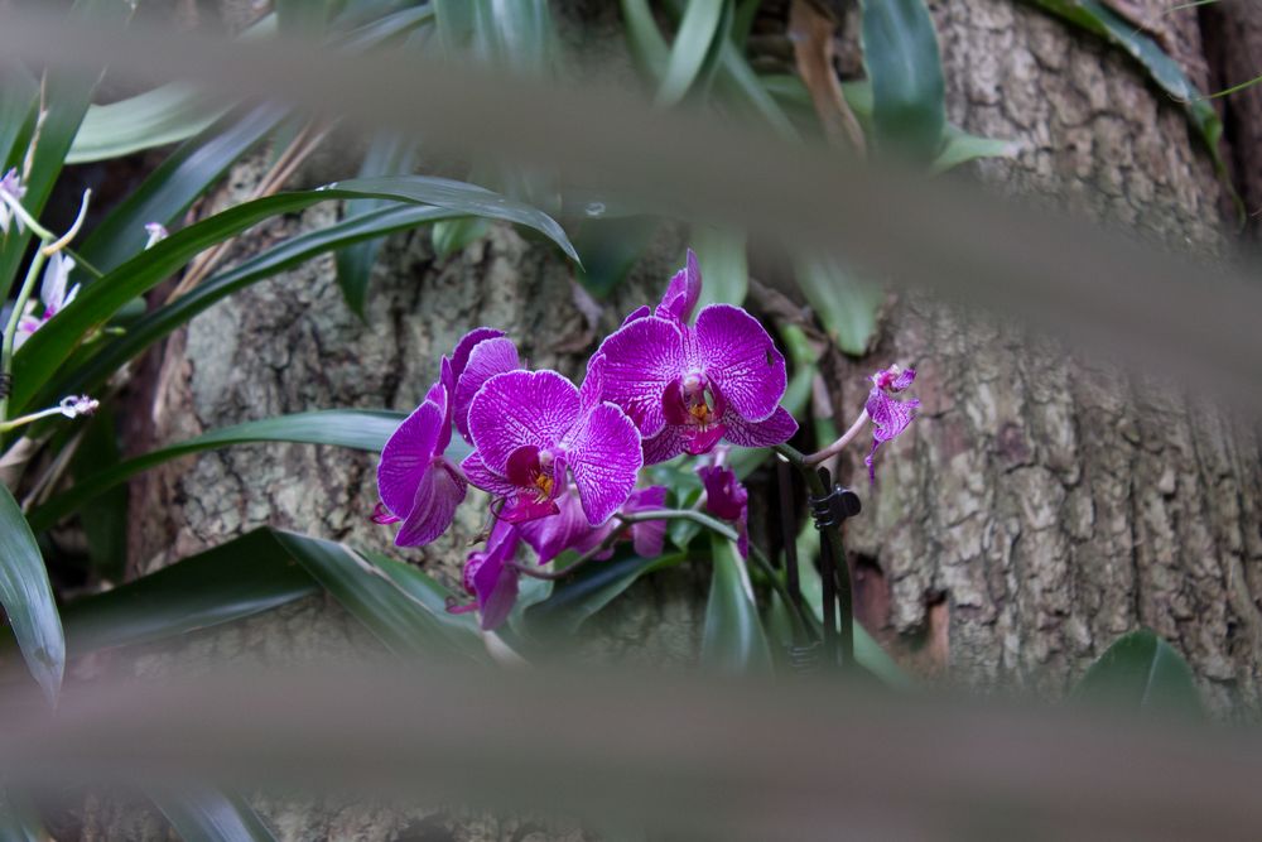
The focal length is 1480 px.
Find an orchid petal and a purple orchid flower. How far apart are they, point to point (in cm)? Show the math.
Orchid petal: at (642, 369), depth ≈ 61.2 cm
Purple orchid flower: at (429, 438), depth ≈ 62.3 cm
Offset across the image ≈ 9.4 cm
Depth offset = 62.3 - 61.2 = 1.1 cm
Straight-line distance = √(offset across the image² + depth offset²) = √(9.4² + 1.1²) = 9.5 cm
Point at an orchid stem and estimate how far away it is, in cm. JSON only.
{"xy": [839, 564], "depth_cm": 66.9}
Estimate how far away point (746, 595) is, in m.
0.793
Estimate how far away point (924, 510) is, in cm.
89.1
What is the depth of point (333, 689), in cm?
31.0
